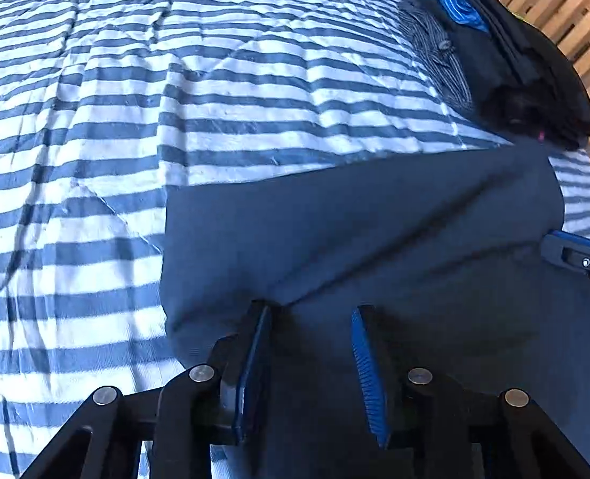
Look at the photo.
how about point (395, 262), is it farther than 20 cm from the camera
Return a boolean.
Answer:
false
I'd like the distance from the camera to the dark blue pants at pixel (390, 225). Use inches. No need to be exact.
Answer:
about 6 in
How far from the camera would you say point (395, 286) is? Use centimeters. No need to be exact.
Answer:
about 14 cm
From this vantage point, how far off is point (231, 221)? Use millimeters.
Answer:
about 134 mm
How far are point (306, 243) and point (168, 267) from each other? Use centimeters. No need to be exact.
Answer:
about 6 cm
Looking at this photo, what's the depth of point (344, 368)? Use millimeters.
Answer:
about 125 mm
